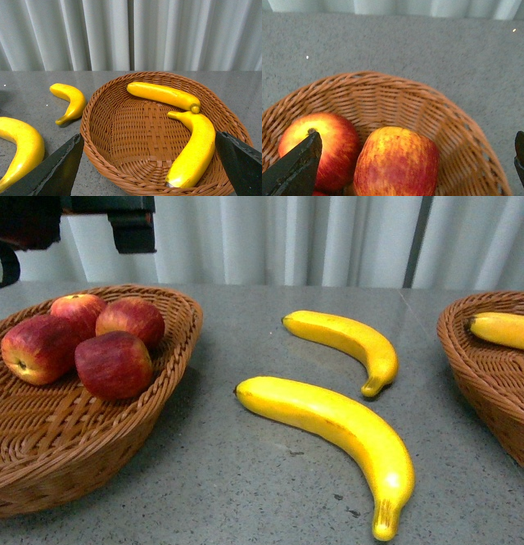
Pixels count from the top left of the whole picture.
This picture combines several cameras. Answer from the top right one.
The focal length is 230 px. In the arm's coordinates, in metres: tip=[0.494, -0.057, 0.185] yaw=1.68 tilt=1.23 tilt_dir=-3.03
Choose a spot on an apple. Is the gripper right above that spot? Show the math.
Apple: at (397, 167)
Going straight down, the gripper lands at: (402, 194)
Error right in the image ≈ -0.004 m
Error up in the image ≈ 0.018 m
Image right, in the arm's axes = (cos(yaw), sin(yaw)) = (cos(1.68), sin(1.68)) = (-0.109, 0.994)
Image up, in the arm's axes = (-sin(yaw), cos(yaw)) = (-0.994, -0.109)
Move = error right × image right + error up × image up = -0.004 × (-0.109, 0.994) + 0.018 × (-0.994, -0.109) = (-0.017, -0.006) m
Goal = tip + move = (0.494, -0.057) + (-0.017, -0.006) = (0.477, -0.063) m
Length of the move = √((-0.017)² + (-0.006)²) = 0.018 m
Lined up (within 0.02 m)? 0.018 < 0.02, so yes
